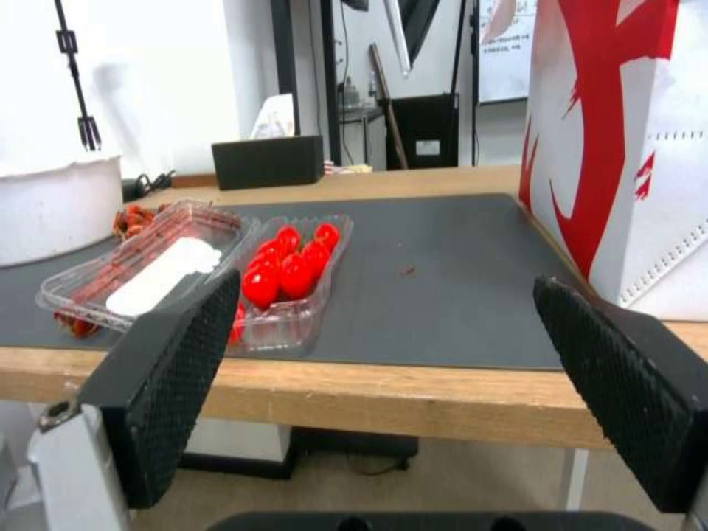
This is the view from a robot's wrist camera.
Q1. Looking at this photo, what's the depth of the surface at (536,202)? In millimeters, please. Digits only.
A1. 413

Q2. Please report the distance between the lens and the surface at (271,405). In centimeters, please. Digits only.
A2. 23.7

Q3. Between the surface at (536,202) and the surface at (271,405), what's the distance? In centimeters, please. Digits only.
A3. 34.2

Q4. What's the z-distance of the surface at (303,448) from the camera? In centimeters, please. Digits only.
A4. 121.5

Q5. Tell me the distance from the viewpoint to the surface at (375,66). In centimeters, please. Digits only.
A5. 251.5

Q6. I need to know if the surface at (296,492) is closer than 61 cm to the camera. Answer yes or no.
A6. no

